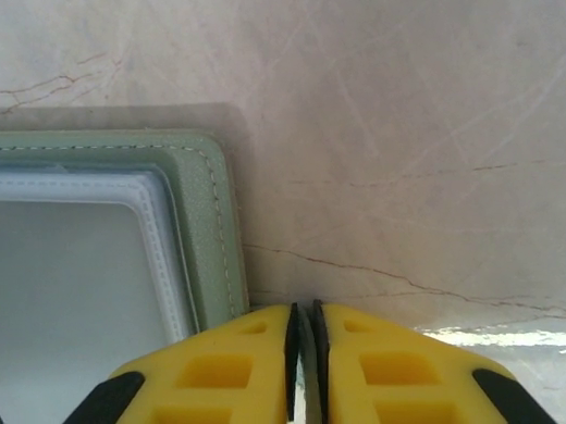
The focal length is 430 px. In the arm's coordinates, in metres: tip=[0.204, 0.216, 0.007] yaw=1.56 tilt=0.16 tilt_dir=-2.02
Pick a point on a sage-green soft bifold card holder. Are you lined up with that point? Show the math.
Sage-green soft bifold card holder: pixel (214, 229)
Going straight down, the gripper lands at: (305, 325)
Gap right in the picture ≈ -0.015 m
Gap up in the picture ≈ 0.027 m
Picture right, in the arm's axes = (cos(yaw), sin(yaw)) = (cos(1.56), sin(1.56)) = (0.011, 1.000)
Picture up, in the arm's axes = (-sin(yaw), cos(yaw)) = (-1.000, 0.011)
Move = gap right × picture right + gap up × picture up = -0.015 × (0.011, 1.000) + 0.027 × (-1.000, 0.011) = (-0.027, -0.015) m
Goal = tip + move = (0.204, 0.216) + (-0.027, -0.015) = (0.177, 0.201) m
Distance to move = √((-0.027)² + (-0.015)²) = 0.031 m
Lined up (within 0.02 m)? 0.031 ≥ 0.02, so no
